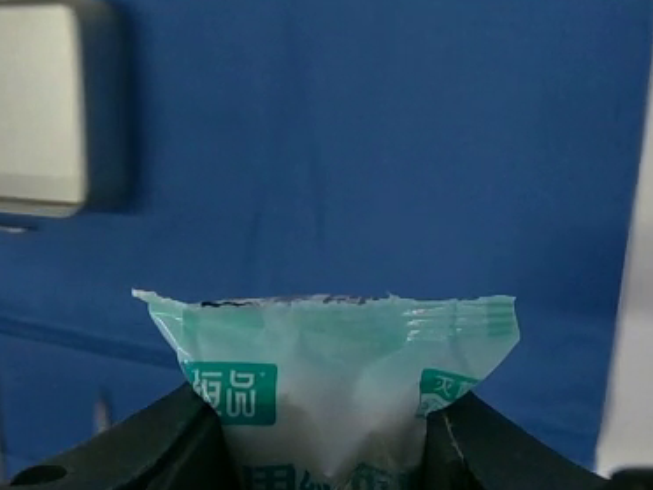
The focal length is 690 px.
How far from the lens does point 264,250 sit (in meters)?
0.279

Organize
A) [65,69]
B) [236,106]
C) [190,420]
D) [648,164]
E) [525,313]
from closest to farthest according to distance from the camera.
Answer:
[190,420], [648,164], [525,313], [236,106], [65,69]

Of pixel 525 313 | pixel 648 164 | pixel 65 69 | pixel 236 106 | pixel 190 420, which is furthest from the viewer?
pixel 65 69

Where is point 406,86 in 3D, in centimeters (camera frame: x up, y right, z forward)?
(5.6, 2.8, 24.5)

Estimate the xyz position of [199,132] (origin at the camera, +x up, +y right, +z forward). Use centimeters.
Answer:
(4.5, -5.1, 28.2)

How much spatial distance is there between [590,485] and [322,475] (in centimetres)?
4.7

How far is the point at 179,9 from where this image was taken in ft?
0.905

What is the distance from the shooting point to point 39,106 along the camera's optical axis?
12.33 inches

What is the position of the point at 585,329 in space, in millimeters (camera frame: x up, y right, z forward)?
(-29, 89, 233)

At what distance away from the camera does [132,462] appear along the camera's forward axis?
8.0 cm

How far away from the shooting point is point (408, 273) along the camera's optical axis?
10.07 inches

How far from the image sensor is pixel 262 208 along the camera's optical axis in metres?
0.276

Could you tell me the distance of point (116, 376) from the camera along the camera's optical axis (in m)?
0.323

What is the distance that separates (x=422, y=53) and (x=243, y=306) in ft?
0.537

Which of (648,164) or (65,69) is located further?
(65,69)

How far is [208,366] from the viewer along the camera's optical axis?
10.3 centimetres

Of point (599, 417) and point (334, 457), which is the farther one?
point (599, 417)

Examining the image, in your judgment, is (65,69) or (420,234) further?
(65,69)

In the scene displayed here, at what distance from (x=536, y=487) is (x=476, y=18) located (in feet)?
0.631

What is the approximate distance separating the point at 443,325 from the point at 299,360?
0.86 inches

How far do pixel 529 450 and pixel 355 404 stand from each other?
1.09 inches

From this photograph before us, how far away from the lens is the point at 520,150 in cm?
23.2

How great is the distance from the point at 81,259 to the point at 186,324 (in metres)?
0.234
